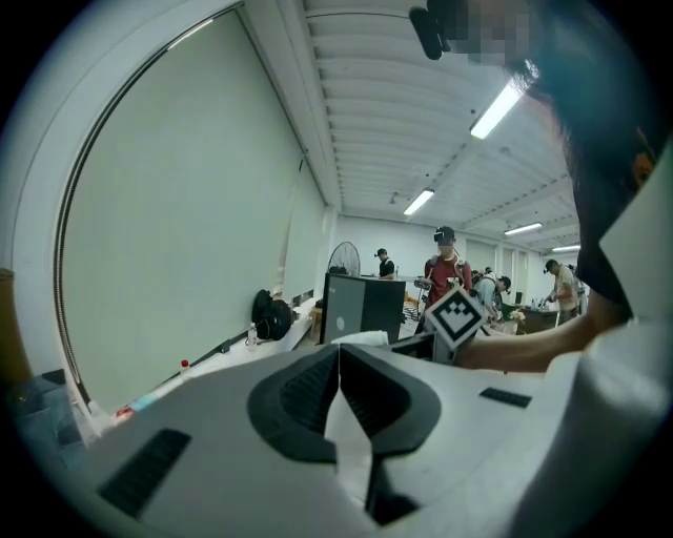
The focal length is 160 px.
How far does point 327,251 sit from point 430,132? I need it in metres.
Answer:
2.73 meters
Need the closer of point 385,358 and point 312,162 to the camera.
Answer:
point 385,358
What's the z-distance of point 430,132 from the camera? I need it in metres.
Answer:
1.42 meters
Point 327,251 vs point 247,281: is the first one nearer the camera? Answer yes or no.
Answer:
no
